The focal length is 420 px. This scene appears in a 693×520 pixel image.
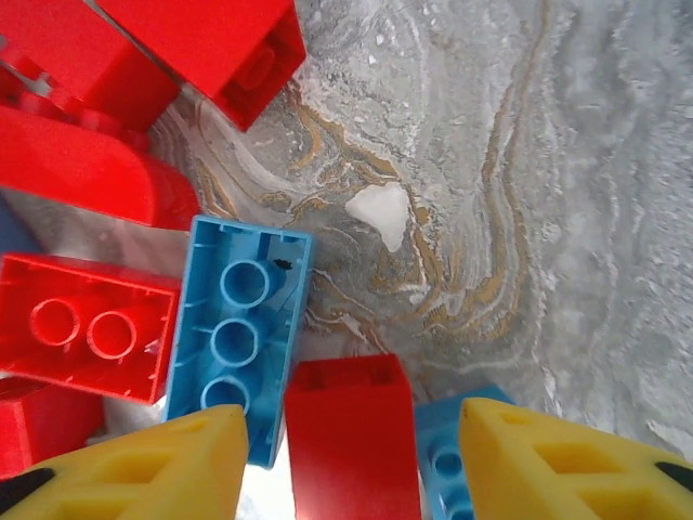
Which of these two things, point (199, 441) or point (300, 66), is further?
point (300, 66)

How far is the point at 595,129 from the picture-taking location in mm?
132

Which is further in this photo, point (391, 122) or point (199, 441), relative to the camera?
point (391, 122)

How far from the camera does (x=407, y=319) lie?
0.441 ft

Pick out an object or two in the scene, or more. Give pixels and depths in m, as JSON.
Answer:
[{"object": "red brick", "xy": [352, 439], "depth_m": 0.103}]

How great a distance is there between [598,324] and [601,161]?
52 millimetres

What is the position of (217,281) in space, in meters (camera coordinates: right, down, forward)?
(-0.036, 0.006, 0.118)

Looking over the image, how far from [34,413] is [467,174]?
13.7cm

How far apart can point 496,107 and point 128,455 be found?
0.13 m

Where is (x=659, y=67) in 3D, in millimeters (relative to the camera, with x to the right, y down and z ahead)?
(98, -61, 132)

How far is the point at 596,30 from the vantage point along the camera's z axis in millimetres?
132

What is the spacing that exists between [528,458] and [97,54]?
126mm

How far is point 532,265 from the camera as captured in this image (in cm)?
13.4

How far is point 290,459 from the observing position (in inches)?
4.06

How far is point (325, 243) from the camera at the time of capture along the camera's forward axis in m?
0.13

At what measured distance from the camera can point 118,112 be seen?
11.2 cm

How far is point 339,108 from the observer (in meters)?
0.13
